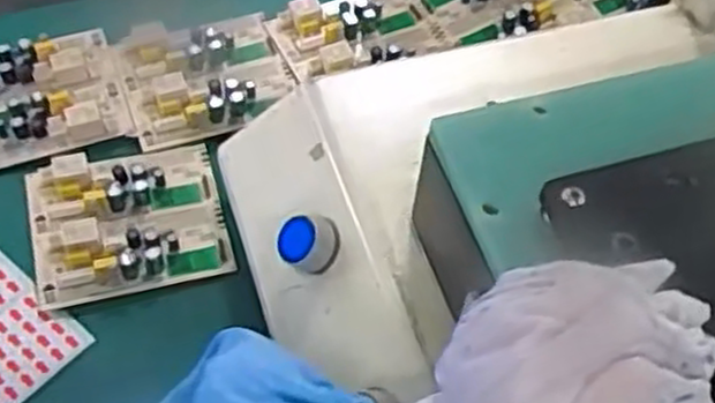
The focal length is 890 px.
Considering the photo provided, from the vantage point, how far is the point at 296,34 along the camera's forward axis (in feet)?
2.013

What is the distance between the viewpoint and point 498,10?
0.633m

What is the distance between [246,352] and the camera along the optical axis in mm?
353

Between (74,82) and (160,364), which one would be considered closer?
(160,364)

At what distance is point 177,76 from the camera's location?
0.569 meters

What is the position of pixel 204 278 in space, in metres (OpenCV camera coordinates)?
(-0.088, 0.045, 0.511)

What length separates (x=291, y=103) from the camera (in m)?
0.502

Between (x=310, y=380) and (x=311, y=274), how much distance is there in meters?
0.104

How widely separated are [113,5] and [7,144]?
13.4 centimetres

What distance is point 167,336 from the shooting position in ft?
1.616

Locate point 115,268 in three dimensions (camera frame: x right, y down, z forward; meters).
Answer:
(-0.135, 0.038, 0.497)

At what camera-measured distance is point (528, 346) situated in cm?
29.1

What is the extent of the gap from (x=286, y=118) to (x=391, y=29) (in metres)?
0.163

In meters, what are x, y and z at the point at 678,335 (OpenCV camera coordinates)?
(0.107, 0.045, 0.295)

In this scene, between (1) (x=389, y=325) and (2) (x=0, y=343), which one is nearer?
(1) (x=389, y=325)

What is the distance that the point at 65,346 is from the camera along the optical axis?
483 millimetres

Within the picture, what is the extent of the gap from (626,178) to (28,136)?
370 mm

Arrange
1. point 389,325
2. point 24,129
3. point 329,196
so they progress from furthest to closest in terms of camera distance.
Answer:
point 24,129
point 329,196
point 389,325

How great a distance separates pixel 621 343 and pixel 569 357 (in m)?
0.017

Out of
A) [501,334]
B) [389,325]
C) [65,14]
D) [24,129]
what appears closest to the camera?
[501,334]

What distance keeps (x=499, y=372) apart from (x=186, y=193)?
0.970 ft

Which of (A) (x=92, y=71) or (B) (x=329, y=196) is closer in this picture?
(B) (x=329, y=196)

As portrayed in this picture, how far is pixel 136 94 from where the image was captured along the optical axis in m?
0.574
